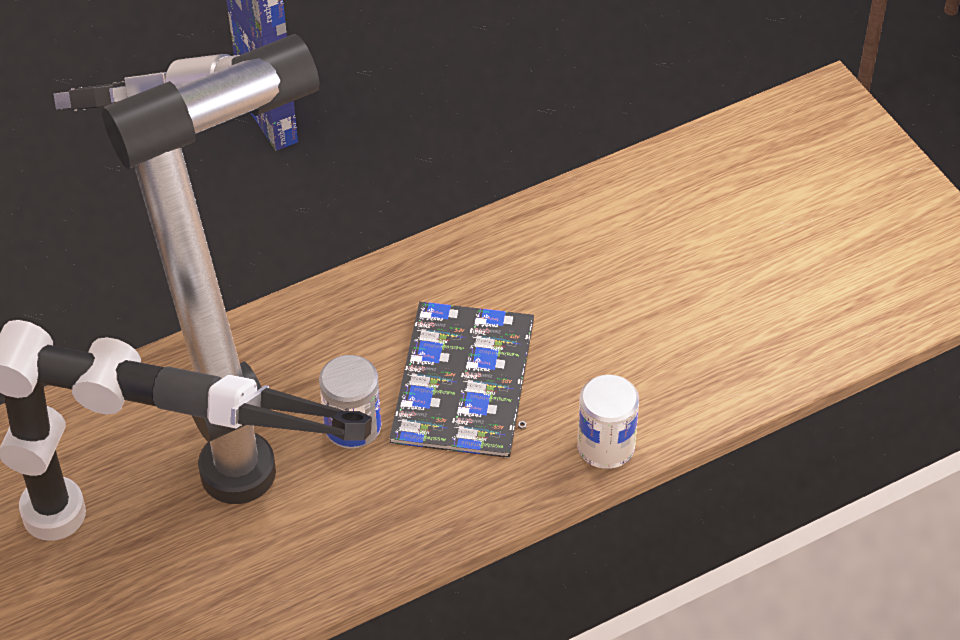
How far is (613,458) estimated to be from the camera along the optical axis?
2720mm

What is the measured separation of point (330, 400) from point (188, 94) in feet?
1.573

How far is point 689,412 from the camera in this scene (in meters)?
2.797

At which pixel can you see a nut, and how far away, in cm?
[352,425], 236.0 cm

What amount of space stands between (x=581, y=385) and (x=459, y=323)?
7.38 inches

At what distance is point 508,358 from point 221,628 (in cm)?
53.2

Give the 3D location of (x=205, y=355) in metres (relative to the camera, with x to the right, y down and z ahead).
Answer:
(-0.324, 0.042, 2.538)

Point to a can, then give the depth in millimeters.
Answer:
(351, 393), 2682 millimeters

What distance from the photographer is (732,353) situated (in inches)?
112.44

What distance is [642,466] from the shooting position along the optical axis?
9.004 feet

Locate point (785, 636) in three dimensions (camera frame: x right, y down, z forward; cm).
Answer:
(33.3, 34.5, 234.6)

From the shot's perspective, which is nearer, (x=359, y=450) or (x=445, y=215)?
(x=359, y=450)

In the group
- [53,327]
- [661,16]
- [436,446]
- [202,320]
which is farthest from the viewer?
[661,16]

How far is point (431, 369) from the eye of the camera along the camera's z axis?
2829 mm

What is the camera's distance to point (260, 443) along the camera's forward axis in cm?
272.7

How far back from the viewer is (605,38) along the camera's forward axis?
176.12 inches

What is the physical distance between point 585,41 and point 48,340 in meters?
2.225

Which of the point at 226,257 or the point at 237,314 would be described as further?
the point at 226,257

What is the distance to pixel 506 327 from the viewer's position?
287.2cm
